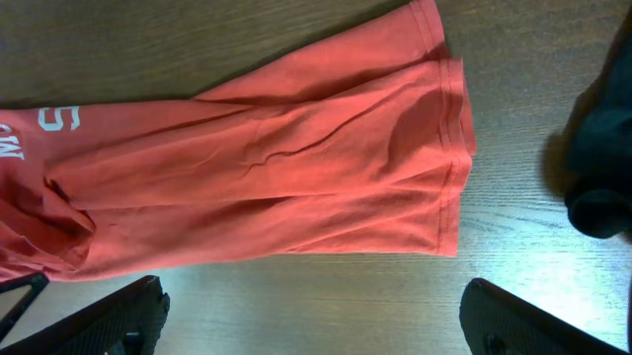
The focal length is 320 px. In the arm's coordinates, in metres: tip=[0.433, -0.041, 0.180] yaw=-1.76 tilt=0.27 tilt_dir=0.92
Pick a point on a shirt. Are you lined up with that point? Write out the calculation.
Shirt: pixel (276, 177)
Spot straight below the gripper: (364, 160)
Error right in the image ≈ -0.073 m
Error up in the image ≈ -0.020 m
Image right, in the arm's axes = (cos(yaw), sin(yaw)) = (cos(-1.76), sin(-1.76)) = (-0.188, -0.982)
Image up, in the arm's axes = (-sin(yaw), cos(yaw)) = (0.982, -0.188)
Move = error right × image right + error up × image up = -0.073 × (-0.188, -0.982) + (-0.020) × (0.982, -0.188) = (-0.006, 0.075) m
Goal = tip + move = (0.433, -0.041) + (-0.006, 0.075) = (0.427, 0.034) m
Distance to move = √((-0.006)² + 0.075²) = 0.075 m
Lined up (within 0.02 m)? 0.075 ≥ 0.02, so no
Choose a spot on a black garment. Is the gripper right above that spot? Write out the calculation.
Black garment: pixel (602, 169)
Spot straight below the gripper: (364, 160)
Error right in the image ≈ 0.163 m
Error up in the image ≈ 0.002 m
Image right, in the arm's axes = (cos(yaw), sin(yaw)) = (cos(-1.76), sin(-1.76)) = (-0.188, -0.982)
Image up, in the arm's axes = (-sin(yaw), cos(yaw)) = (0.982, -0.188)
Move = error right × image right + error up × image up = 0.163 × (-0.188, -0.982) + 0.002 × (0.982, -0.188) = (-0.029, -0.160) m
Goal = tip + move = (0.433, -0.041) + (-0.029, -0.160) = (0.404, -0.201) m
Distance to move = √((-0.029)² + (-0.160)²) = 0.163 m
Lined up (within 0.02 m)? 0.163 ≥ 0.02, so no
